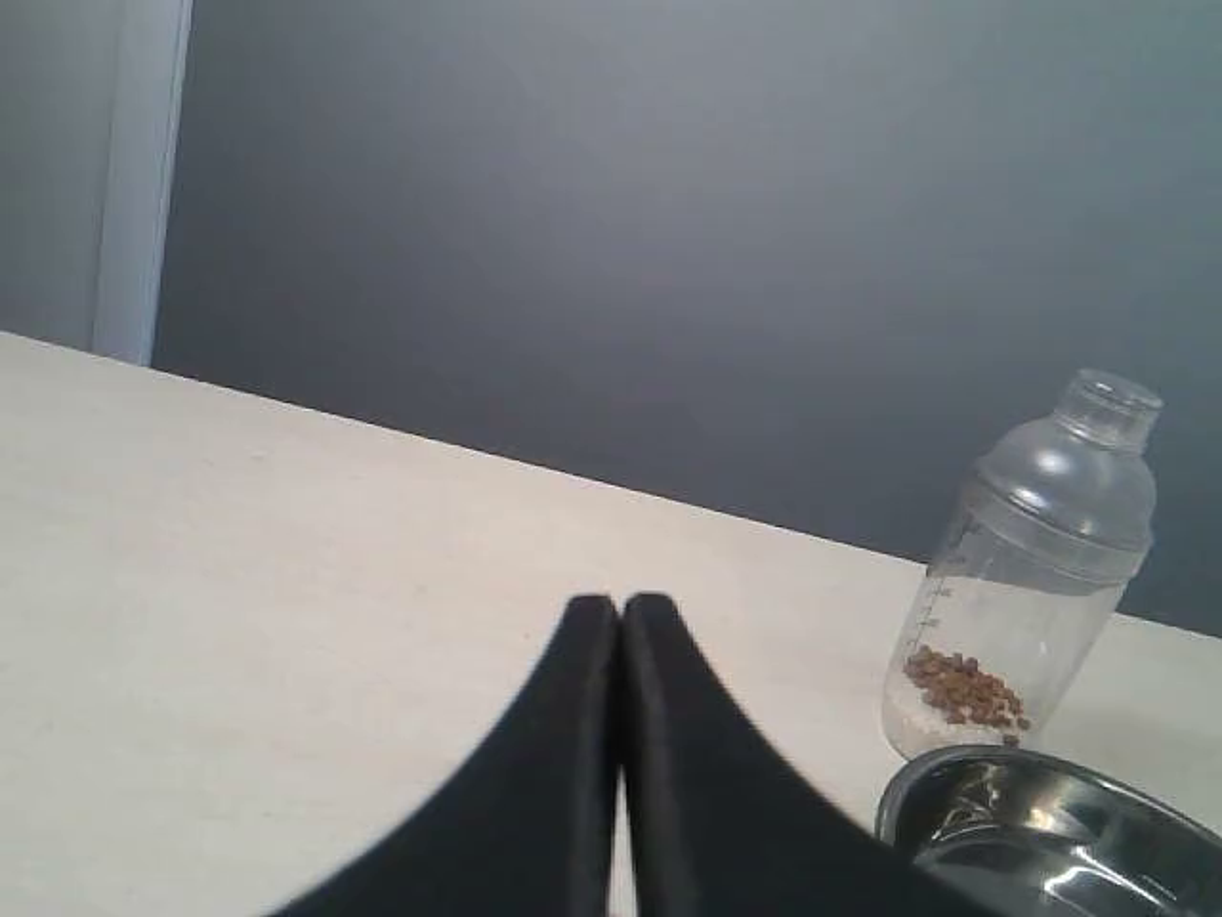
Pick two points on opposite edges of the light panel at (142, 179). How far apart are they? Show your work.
Actual size ≈ 6.3 cm
Edges: (107, 176), (169, 183)
Size in pixels = sqrt((169 - 107)^2 + (183 - 176)^2) = 62 px
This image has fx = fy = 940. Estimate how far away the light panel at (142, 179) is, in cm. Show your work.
Distance from the camera = focal length * actual size / size in pixels = 940 * 6.3 / 62 = 95.5 cm
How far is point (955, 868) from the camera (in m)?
0.447
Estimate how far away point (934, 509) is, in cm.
108.6
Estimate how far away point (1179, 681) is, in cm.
70.2
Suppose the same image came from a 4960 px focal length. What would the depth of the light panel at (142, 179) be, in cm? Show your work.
Distance from the camera = focal length * actual size / size in pixels = 4960 * 6.3 / 62 = 504.0 cm
